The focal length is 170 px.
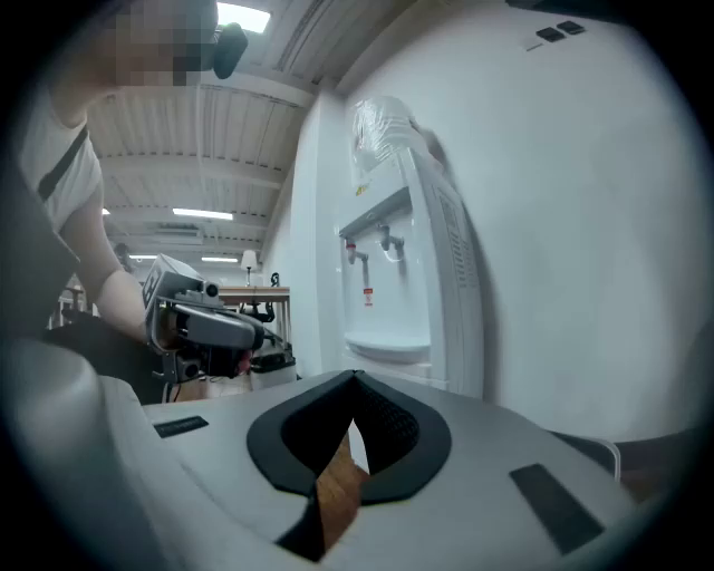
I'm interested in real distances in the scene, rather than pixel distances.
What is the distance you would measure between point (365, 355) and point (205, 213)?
3976 mm

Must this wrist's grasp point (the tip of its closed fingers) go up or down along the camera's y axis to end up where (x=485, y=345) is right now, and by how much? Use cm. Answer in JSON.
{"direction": "down", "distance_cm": 12.7}

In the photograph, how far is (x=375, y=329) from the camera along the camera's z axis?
15.37 inches

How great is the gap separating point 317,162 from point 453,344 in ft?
3.586

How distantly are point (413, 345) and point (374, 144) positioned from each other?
0.564 meters

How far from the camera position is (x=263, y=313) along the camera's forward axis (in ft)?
9.299

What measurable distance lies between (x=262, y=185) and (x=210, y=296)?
3.307m

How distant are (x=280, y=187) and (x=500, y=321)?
3476 millimetres

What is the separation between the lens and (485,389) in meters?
0.373

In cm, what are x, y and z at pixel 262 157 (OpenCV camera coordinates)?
(-159.6, -210.8, 224.1)

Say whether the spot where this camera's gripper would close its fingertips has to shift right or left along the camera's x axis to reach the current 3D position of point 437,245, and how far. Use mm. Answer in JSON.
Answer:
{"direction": "right", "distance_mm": 143}

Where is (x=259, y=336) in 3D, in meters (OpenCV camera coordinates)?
(-0.092, 0.051, 0.142)

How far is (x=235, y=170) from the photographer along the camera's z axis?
85.32 inches

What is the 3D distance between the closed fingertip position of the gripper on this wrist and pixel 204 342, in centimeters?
13.6

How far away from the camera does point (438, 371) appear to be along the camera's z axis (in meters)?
0.235

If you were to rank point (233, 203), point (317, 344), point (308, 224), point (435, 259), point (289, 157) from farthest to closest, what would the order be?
point (233, 203)
point (289, 157)
point (308, 224)
point (317, 344)
point (435, 259)

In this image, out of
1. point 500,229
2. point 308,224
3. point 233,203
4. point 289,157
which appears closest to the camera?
point 500,229

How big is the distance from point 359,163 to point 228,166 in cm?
311.5

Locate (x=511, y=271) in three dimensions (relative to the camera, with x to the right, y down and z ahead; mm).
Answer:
(412, -28, 355)

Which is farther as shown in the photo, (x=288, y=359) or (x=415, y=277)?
(x=288, y=359)

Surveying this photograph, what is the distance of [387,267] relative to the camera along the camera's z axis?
1.221 ft

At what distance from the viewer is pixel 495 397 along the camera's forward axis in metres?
0.346

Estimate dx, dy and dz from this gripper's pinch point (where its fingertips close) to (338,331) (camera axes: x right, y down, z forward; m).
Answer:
(-0.080, 0.182, 0.666)

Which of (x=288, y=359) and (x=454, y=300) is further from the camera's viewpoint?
(x=288, y=359)

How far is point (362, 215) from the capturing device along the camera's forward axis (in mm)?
397

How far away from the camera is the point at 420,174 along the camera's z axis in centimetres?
27.8

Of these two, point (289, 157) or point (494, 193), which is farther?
point (289, 157)
